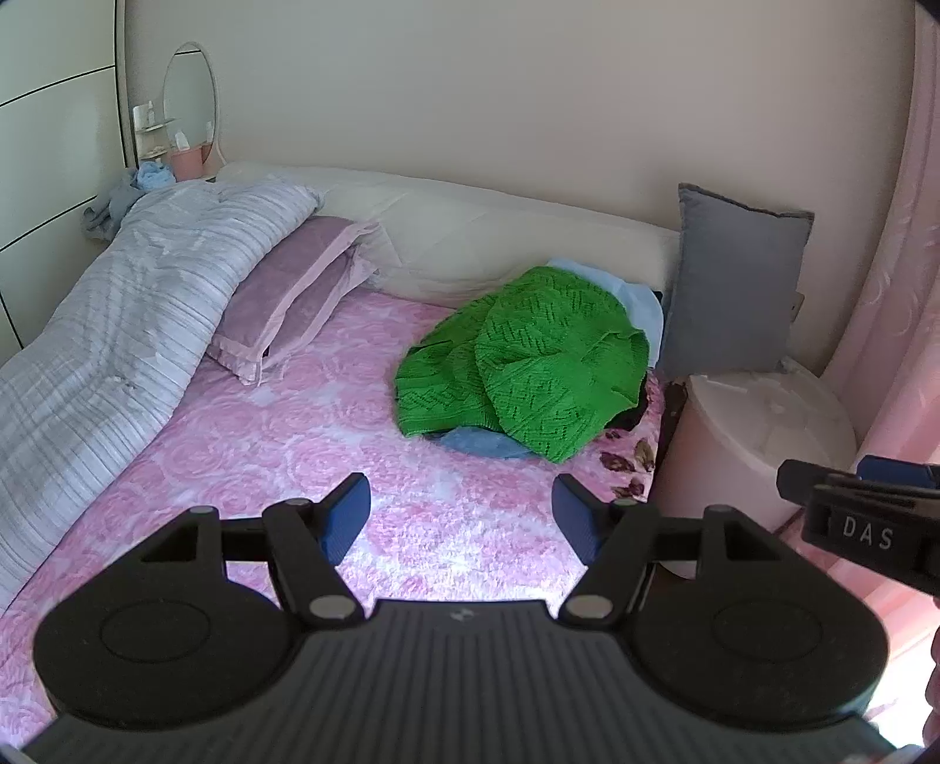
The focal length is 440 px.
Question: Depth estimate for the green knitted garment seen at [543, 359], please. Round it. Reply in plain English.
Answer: It's about 25 inches away.

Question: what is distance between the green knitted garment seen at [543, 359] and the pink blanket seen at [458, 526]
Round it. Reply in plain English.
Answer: The distance is about 11 inches.

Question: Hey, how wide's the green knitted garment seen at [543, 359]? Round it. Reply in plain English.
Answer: Just about 14 inches.

